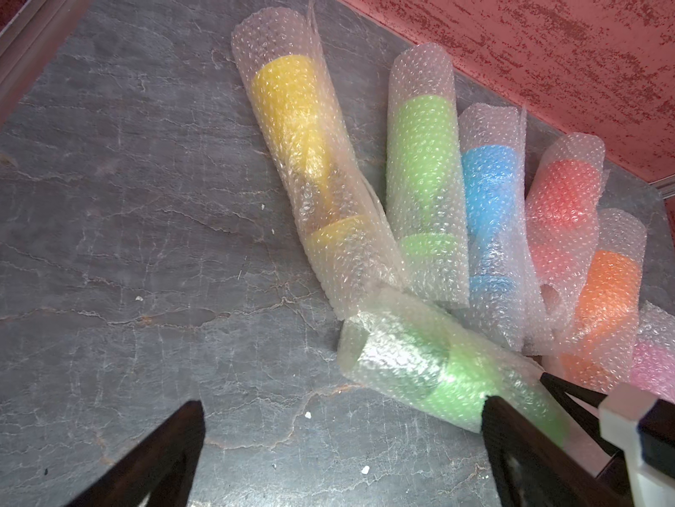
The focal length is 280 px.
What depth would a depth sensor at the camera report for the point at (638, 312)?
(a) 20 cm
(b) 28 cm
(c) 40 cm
(c)
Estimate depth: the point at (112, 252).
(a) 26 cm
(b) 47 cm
(a)
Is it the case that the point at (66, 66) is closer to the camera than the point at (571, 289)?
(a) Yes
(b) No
(a)
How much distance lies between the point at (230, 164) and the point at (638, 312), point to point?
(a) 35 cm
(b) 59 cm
(b)
